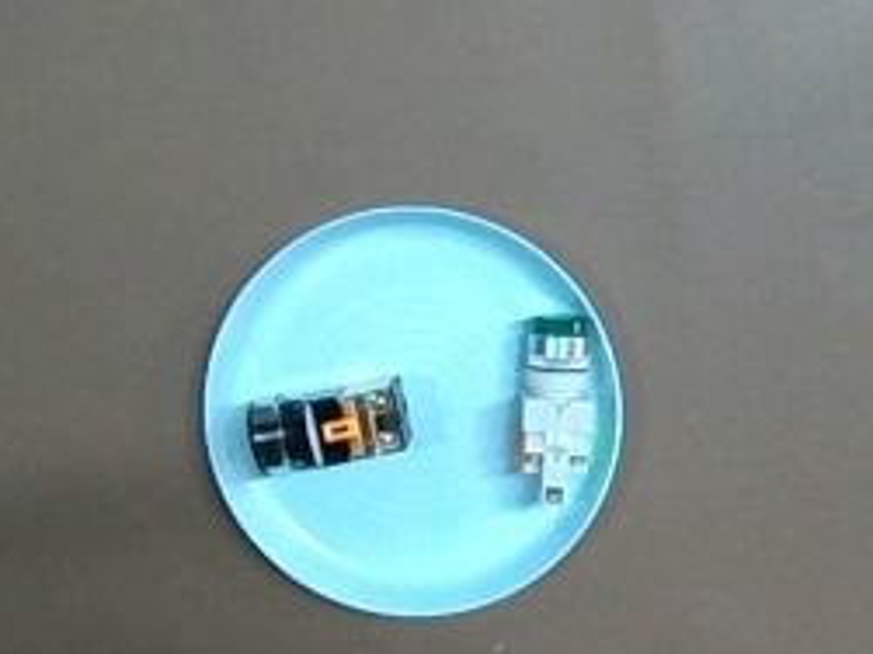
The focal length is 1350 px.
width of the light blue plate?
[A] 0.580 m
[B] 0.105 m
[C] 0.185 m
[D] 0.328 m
C

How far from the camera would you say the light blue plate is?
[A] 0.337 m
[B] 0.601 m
B

